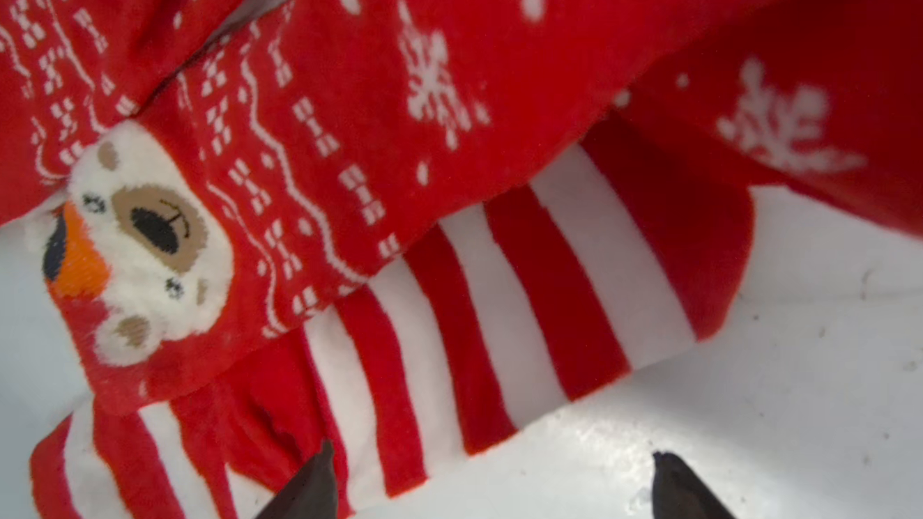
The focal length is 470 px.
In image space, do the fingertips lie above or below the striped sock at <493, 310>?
below
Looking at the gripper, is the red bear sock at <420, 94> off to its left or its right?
left
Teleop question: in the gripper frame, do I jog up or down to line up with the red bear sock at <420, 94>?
up
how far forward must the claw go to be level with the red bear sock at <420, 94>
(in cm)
2.2
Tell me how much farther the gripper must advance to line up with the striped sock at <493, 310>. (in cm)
2.9
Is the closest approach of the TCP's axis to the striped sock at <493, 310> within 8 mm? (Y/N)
N
